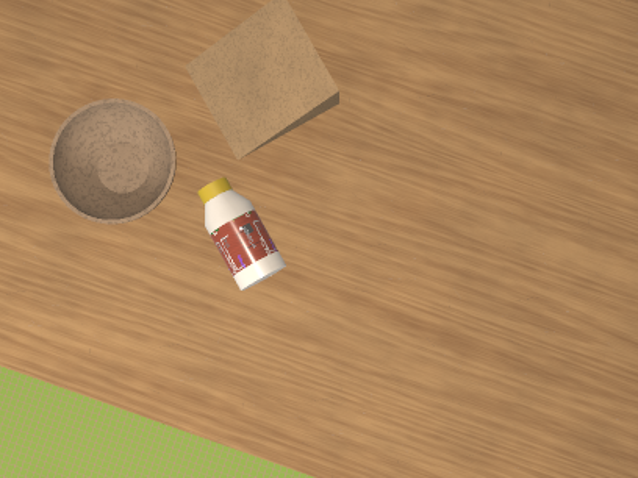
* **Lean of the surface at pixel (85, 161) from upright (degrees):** 47
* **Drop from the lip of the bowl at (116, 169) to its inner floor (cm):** 4.7
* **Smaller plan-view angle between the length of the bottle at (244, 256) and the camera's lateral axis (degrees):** 61
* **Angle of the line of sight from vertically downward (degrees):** 4
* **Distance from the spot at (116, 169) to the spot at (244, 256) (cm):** 15.9
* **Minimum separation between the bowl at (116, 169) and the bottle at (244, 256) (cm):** 2.5
